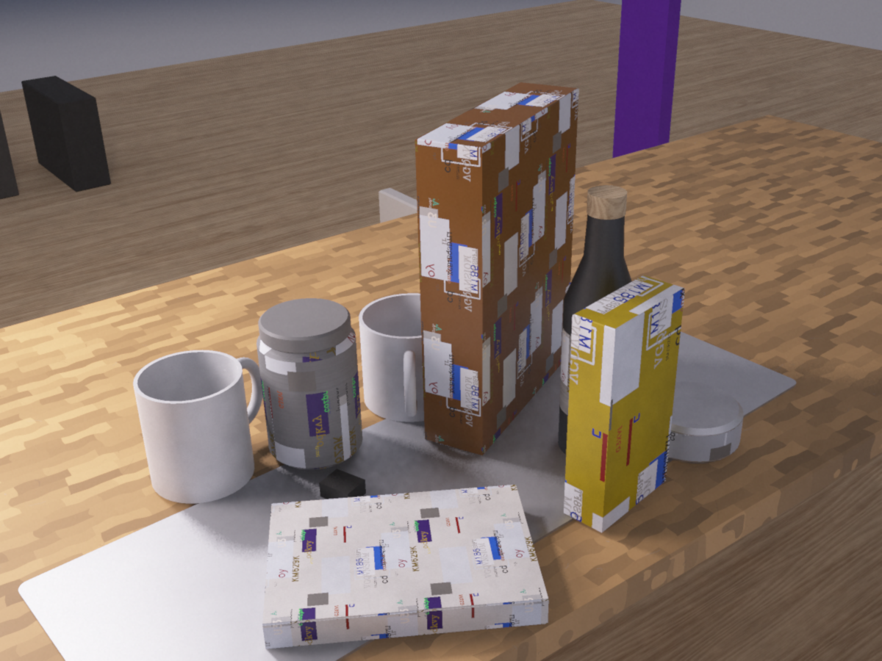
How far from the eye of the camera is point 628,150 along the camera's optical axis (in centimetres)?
294.6

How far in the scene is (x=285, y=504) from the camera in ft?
2.54

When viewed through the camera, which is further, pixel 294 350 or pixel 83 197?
pixel 83 197

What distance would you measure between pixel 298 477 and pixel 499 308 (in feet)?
0.72

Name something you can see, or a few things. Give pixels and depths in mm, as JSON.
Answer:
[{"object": "box", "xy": [621, 399], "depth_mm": 725}, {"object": "jar", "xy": [309, 383], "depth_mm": 804}]

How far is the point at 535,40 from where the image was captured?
5513 millimetres

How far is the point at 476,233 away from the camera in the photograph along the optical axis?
0.77m

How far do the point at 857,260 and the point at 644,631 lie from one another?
2.209ft

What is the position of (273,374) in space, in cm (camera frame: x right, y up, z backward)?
(-13.5, -3.5, -80.9)

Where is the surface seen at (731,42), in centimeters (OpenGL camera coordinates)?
(155.5, 154.3, -537.5)

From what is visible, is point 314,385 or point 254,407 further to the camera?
point 254,407

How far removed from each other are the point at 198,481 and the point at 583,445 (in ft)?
1.00

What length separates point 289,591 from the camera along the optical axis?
68.6 centimetres

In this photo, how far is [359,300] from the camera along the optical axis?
114.9 centimetres

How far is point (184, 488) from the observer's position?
805mm

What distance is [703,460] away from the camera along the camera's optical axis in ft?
2.76

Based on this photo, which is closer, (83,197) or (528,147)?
(528,147)

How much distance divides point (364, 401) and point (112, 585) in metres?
0.30
